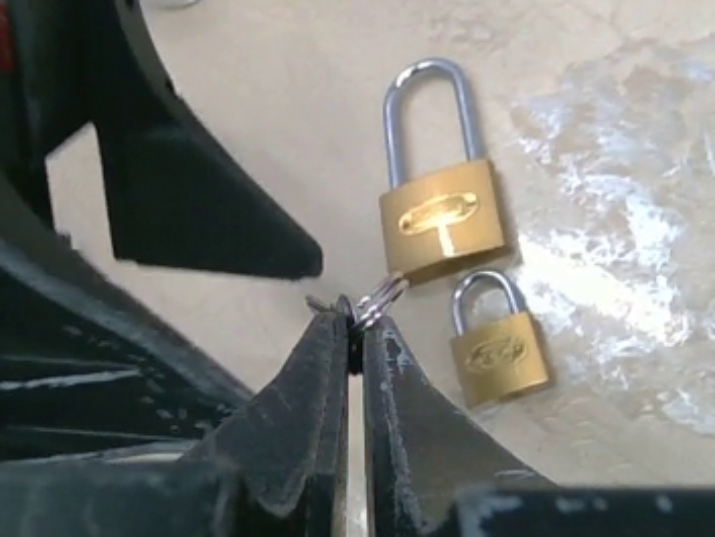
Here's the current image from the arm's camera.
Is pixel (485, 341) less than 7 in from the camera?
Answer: no
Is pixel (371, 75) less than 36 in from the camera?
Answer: yes
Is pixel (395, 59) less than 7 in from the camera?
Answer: no
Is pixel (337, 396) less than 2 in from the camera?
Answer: no
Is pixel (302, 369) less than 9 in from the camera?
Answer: yes
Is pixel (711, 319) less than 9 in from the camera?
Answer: no
